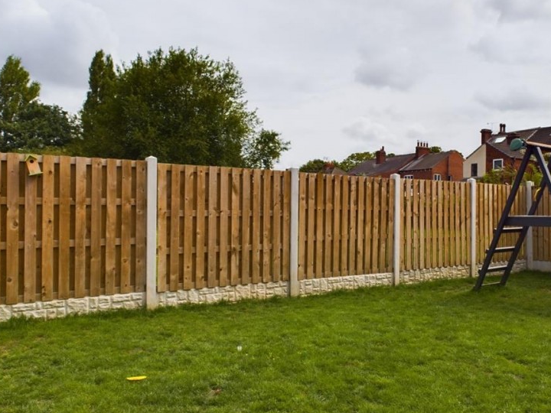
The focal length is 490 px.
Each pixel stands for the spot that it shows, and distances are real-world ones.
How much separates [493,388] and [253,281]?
171 inches

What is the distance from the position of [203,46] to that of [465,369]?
89.0 feet

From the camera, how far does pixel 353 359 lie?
167 inches

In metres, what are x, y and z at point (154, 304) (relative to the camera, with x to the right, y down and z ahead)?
(-1.54, 1.28, 6.58)

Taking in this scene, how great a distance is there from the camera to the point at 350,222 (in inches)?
322

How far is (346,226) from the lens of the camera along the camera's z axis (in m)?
8.13

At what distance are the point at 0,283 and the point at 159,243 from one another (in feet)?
5.76

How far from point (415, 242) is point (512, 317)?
324 cm

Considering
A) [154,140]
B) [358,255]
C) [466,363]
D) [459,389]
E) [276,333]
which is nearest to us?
[459,389]

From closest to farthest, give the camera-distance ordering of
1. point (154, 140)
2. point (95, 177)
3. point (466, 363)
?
1. point (466, 363)
2. point (95, 177)
3. point (154, 140)

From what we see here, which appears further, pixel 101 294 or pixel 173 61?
pixel 173 61

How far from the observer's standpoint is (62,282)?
20.0 feet

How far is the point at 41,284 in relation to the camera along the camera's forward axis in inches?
236

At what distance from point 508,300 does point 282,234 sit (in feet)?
11.9

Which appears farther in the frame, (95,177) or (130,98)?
(130,98)

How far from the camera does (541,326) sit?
530cm

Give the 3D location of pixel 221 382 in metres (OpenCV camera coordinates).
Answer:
(-0.40, 1.35, 3.78)

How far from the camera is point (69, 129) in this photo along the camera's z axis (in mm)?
45807

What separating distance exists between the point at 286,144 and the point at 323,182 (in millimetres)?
24010

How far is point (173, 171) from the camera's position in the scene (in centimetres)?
678

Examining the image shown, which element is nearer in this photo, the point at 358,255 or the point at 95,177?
the point at 95,177

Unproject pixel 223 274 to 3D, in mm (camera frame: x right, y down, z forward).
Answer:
(-708, 978, 7050)

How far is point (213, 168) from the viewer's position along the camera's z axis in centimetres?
717
